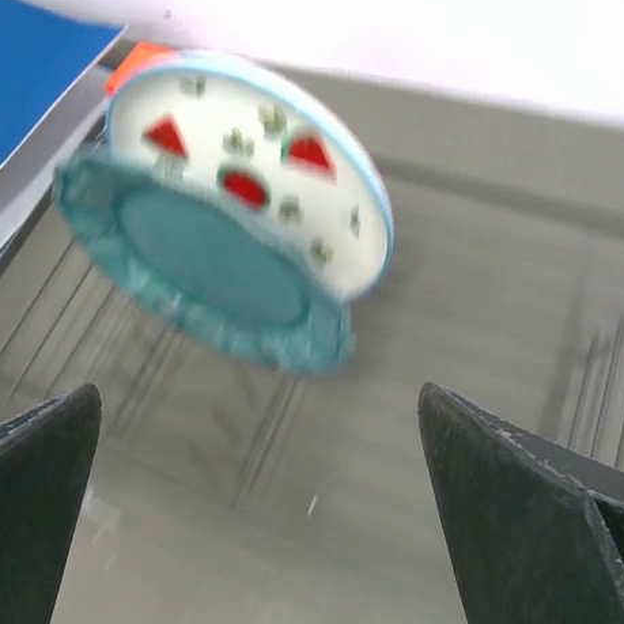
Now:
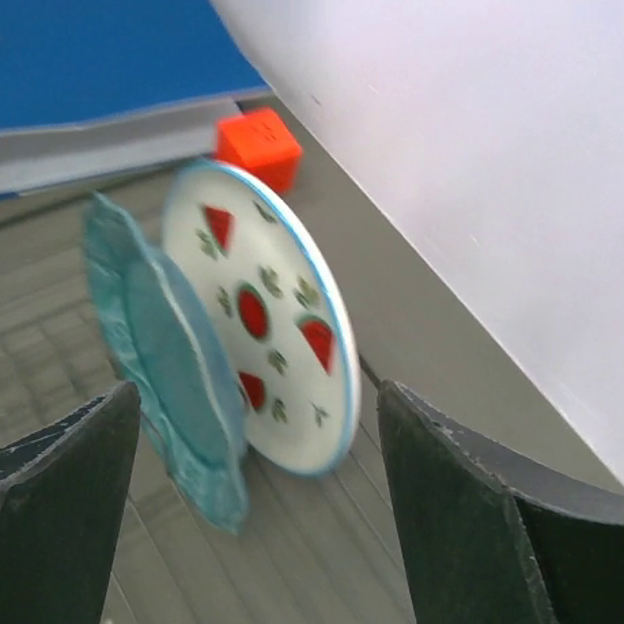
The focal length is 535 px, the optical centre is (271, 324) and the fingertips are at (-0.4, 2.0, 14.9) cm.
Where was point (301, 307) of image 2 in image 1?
[277, 142]
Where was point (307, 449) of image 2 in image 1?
[361, 262]
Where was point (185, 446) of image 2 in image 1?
[271, 330]
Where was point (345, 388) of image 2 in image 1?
[358, 172]
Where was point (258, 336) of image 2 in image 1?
[262, 203]
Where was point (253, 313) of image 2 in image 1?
[246, 187]
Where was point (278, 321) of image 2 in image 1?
[267, 173]
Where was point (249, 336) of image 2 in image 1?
[257, 212]
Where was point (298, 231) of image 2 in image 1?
[230, 69]
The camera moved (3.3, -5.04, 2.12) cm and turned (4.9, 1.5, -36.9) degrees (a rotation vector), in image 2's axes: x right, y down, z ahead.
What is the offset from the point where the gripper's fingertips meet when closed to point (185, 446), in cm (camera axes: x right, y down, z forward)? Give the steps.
In image 1: (271, 330)
Lens distortion: small
Corrected for the turn = (271, 330) rotated by (-4.9, -1.5, 36.9) degrees = (240, 367)
Parallax in y = 367 − 446 = -79 px
Pixels from centre = 367 − 324 = 43 px
Depth = (focal length × move down − pixels from centre × move ahead) ÷ parallax = (535 × (-5.04) − 43 × 2.12) ÷ (-79) = (-2696.4 − 91.16) ÷ (-79) = -2787.56 ÷ (-79) = 35.3 cm
Right of the camera = (x − centre x) × depth ÷ focal length = (185 − 271) × 35.3 ÷ 535 = -5.7 cm
Down from the camera = (y − centre y) × depth ÷ focal length = (446 − 324) × 35.3 ÷ 535 = 8.0 cm
From the fingertips = (right, down, depth) − fingertips = (-5.7, 8.0, 35.3) − (-0.4, 2.0, 14.9) = (-5.3, 6.0, 20.4) cm
If I closed now, would that point be between the fingertips? no
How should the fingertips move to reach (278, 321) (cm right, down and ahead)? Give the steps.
In image 1: (267, 173)
Lens distortion: small
Corrected for the turn = (267, 173) rotated by (-4.9, -1.5, 36.9) degrees = (330, 241)
Parallax in y = 241 − 321 = -80 px
Pixels from centre = 241 − 324 = -83 px
Depth = (focal length × move down − pixels from centre × move ahead) ÷ parallax = (535 × (-5.04) − (-83) × 2.12) ÷ (-80) = (-2696.4 − (-175.96)) ÷ (-80) = -2520.44 ÷ (-80) = 31.5 cm
Right of the camera = (x − centre x) × depth ÷ focal length = (278 − 271) × 31.5 ÷ 535 = 0.4 cm
Down from the camera = (y − centre y) × depth ÷ focal length = (321 − 324) × 31.5 ÷ 535 = -0.2 cm
From the fingertips = (right, down, depth) − fingertips = (0.4, -0.2, 31.5) − (-0.4, 2.0, 14.9) = (0.8, -2.2, 16.6) cm
If I closed now, would that point be between the fingertips? no
